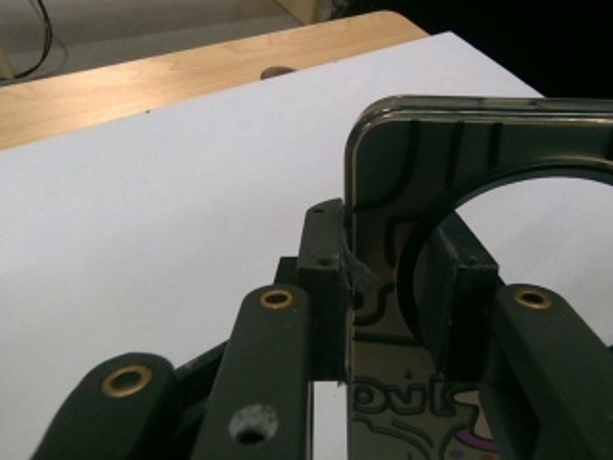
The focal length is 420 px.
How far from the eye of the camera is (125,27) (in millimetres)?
1671

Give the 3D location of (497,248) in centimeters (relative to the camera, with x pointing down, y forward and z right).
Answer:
(1.4, 31.1, 14.7)

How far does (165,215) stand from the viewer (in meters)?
0.288

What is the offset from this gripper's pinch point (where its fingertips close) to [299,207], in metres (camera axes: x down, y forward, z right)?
(-0.018, 0.199, -0.022)

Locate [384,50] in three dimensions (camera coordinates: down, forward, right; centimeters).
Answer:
(-20.6, 47.1, 8.9)

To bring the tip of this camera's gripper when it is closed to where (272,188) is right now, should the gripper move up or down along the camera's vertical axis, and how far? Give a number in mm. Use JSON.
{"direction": "up", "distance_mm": 33}

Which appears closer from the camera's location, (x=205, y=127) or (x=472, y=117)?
(x=472, y=117)

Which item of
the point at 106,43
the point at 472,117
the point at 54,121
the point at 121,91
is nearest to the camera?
the point at 472,117

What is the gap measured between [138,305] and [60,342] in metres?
0.041

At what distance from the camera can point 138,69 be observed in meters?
0.415

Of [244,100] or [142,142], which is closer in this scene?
[142,142]

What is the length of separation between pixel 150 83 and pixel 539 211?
0.374m

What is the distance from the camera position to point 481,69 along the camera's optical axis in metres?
0.480

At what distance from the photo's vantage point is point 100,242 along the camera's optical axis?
0.881 ft

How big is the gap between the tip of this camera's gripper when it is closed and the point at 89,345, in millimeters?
188

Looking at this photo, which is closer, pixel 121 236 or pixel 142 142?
pixel 121 236

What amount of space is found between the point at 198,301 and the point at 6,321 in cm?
9.8

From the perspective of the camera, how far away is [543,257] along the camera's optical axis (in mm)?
312

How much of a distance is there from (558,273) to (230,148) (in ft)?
0.895

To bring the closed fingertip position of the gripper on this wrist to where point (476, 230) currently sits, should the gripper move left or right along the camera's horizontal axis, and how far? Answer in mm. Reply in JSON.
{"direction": "right", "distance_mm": 116}

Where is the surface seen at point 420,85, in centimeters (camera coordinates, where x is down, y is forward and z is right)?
(-15.5, 43.8, 12.3)

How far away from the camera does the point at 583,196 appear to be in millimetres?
363

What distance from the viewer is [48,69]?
1.445 metres

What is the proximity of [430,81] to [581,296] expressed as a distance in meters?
0.270

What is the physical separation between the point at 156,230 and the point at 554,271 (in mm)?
290

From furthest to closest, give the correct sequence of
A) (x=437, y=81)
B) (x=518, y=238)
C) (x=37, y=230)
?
(x=437, y=81) > (x=518, y=238) > (x=37, y=230)

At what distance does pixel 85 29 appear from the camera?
1.618m
